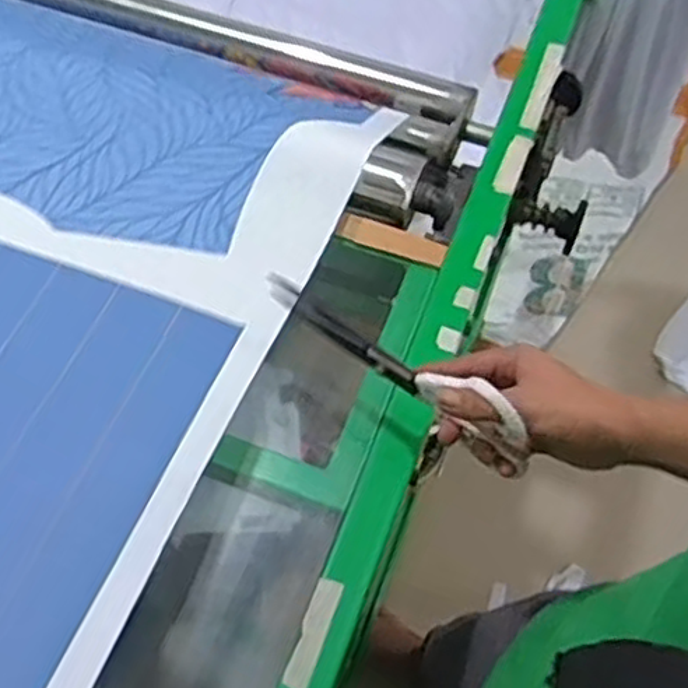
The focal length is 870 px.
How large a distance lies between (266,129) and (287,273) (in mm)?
176

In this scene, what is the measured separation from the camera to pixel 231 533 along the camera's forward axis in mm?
1009

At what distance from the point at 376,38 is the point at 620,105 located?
1.056 m

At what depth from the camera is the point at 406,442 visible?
29.12 inches

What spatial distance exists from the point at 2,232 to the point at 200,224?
181 mm

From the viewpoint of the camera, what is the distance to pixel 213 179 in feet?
2.801

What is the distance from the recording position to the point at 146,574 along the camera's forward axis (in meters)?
0.692

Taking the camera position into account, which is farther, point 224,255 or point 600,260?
point 600,260

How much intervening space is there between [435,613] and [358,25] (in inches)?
54.26

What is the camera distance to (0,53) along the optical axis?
3.052 ft

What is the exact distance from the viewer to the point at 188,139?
881mm

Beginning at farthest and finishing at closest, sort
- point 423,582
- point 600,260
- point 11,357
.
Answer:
1. point 600,260
2. point 423,582
3. point 11,357

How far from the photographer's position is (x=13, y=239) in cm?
80.2

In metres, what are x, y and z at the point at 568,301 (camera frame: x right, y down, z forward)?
(0.441, -0.083, 1.725)

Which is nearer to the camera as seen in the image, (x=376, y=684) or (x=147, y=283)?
(x=147, y=283)

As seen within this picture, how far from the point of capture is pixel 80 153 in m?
0.861

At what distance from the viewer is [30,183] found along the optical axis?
84.1 centimetres

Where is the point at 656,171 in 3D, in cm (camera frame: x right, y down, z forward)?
(65.8, -36.3, 186.0)

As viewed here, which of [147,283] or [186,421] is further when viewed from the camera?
[186,421]

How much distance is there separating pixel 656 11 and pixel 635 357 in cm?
77.6

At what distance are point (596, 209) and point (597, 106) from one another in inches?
25.24

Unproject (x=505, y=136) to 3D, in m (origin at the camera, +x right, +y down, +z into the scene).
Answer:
(0.166, -0.213, 0.909)

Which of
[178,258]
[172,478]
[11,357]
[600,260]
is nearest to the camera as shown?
[172,478]
